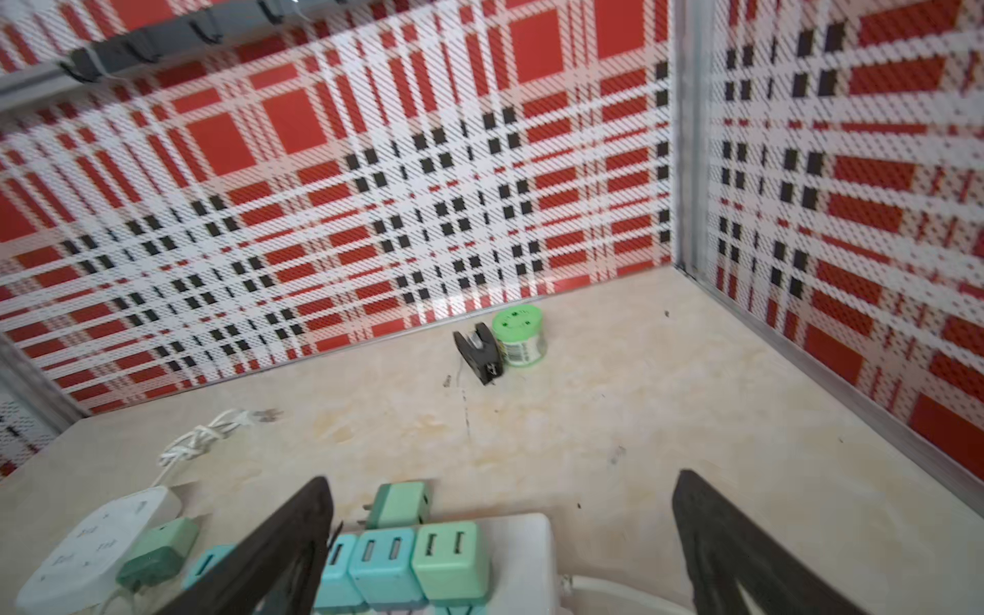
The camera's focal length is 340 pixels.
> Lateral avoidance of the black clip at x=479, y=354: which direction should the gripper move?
right
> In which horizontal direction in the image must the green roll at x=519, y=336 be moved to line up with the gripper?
left
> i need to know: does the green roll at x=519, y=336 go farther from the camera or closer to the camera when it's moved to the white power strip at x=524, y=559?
closer
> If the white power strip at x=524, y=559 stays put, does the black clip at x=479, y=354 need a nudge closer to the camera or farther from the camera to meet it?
closer
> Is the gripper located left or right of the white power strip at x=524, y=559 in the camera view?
left
